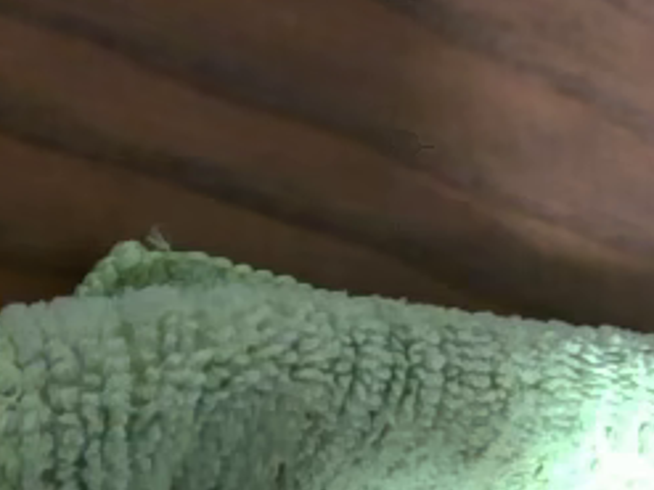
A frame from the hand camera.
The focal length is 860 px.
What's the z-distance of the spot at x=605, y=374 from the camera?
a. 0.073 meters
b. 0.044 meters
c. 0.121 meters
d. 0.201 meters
c
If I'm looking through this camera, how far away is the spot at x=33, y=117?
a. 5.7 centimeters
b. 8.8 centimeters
b
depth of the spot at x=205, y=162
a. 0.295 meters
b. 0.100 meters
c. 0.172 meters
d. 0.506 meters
b
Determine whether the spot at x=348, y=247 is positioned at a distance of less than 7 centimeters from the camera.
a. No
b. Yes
a
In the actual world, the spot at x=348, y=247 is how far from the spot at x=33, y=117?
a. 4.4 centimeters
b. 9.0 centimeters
a
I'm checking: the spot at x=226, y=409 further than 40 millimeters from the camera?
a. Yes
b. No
a
